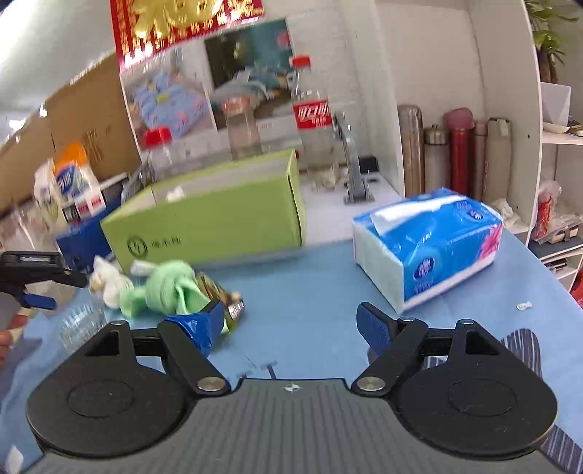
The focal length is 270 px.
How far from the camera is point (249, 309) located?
10.52 inches

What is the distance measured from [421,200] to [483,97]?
0.507 meters

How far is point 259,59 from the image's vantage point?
0.475 m

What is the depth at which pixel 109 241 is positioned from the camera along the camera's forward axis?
1.081 feet

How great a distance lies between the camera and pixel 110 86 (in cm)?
48.3

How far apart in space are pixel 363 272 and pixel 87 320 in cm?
26.8

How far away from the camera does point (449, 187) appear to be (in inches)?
22.17

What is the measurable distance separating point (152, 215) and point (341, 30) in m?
0.511

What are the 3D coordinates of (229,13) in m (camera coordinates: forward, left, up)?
(0.421, 0.134, 0.480)

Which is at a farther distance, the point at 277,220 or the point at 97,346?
the point at 277,220

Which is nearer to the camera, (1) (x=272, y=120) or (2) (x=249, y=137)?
(2) (x=249, y=137)

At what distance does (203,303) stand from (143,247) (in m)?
0.158

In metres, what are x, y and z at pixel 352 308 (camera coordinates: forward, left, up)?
(0.241, -0.055, -0.064)

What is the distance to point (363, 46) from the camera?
373 millimetres

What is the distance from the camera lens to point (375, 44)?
0.317 m

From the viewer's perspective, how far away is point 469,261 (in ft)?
0.705

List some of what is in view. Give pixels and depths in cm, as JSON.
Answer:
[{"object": "box", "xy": [219, 219], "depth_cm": 30.6}, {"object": "green sock", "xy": [164, 288], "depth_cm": 24.5}, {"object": "tissue pack", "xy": [434, 241], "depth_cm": 20.1}]

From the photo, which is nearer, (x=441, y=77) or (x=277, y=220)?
(x=277, y=220)
